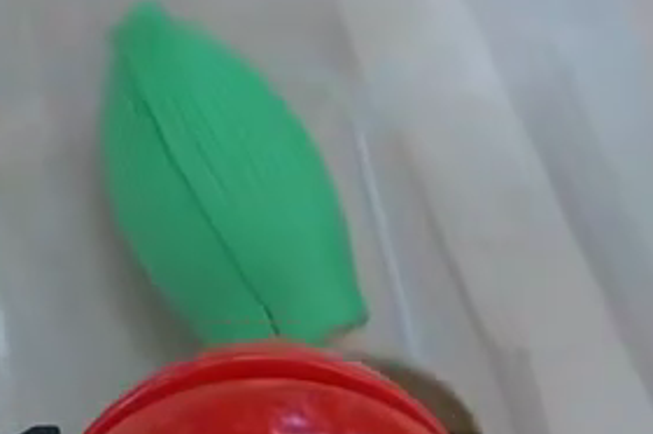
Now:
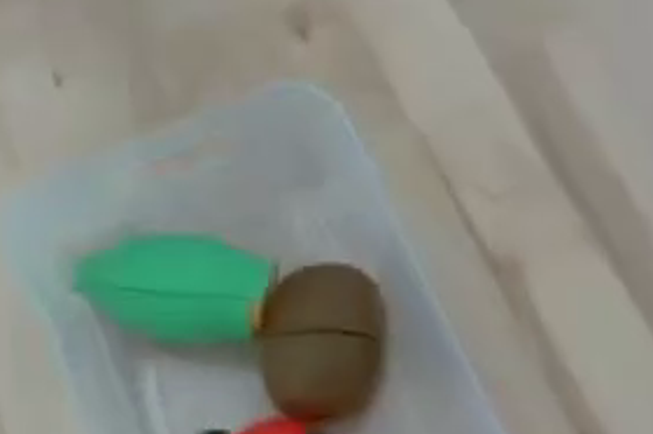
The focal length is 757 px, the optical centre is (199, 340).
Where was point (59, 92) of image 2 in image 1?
out of view
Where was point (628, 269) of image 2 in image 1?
out of view
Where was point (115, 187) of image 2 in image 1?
out of view
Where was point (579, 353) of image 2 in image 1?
out of view
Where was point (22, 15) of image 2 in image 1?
out of view
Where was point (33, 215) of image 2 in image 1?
out of view
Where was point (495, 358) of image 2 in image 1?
out of view
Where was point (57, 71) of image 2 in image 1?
out of view
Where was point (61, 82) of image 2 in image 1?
out of view
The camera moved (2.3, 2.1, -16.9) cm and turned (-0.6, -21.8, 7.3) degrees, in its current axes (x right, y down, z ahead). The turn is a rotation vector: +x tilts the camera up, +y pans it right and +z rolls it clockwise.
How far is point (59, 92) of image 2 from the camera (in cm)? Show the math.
Same point in image 1: out of view, so can't triangulate
Depth ≈ 39.2 cm
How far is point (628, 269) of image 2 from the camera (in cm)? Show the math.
Same point in image 1: out of view, so can't triangulate
Depth ≈ 32.4 cm
